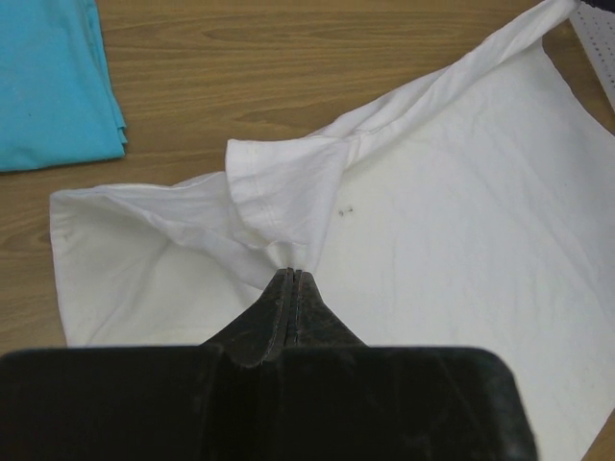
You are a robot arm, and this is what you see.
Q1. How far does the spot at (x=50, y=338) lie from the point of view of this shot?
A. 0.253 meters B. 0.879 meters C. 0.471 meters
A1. A

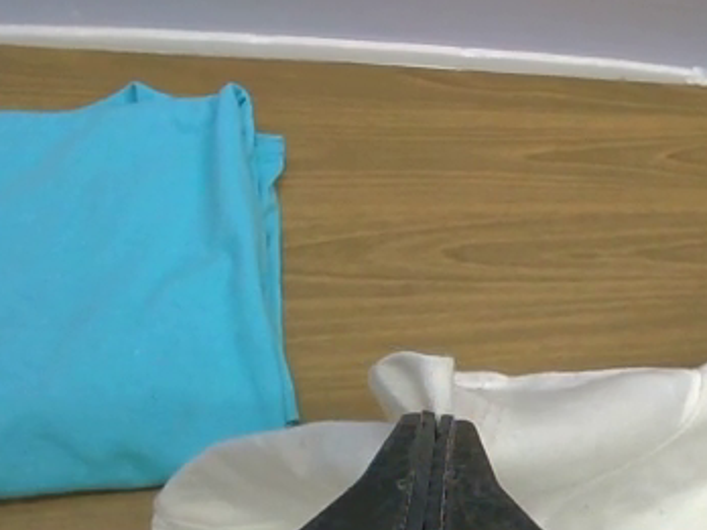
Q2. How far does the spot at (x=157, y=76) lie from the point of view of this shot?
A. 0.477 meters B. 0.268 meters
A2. A

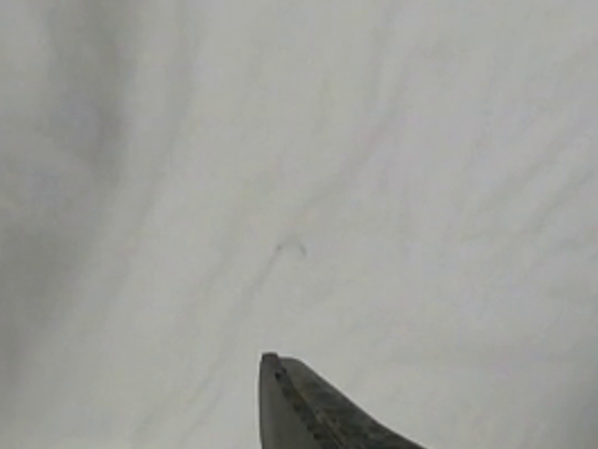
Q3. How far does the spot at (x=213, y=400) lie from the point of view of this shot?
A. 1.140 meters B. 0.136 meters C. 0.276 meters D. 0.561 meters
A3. C

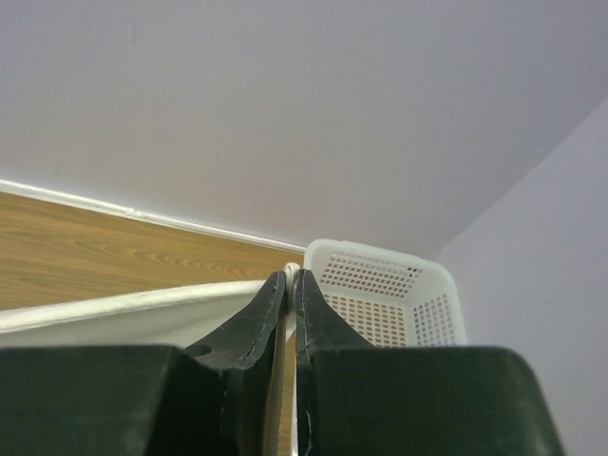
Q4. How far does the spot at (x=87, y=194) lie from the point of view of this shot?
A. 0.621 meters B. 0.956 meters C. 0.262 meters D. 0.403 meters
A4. A

